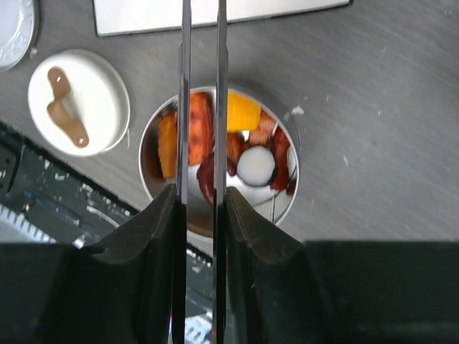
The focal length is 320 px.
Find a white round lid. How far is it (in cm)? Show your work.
Position in the image: (95, 102)
Endpoints: (62, 52), (95, 153)
Span in the image = sqrt((95 - 62)^2 + (153 - 52)^2) = 106 px
True span: about 10.4 cm
Distance from the camera = focal length * true span / span in the image = 320 * 10.4 / 106 = 31.4 cm
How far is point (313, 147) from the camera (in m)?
0.295
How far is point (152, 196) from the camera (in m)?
0.284
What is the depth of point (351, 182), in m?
0.297
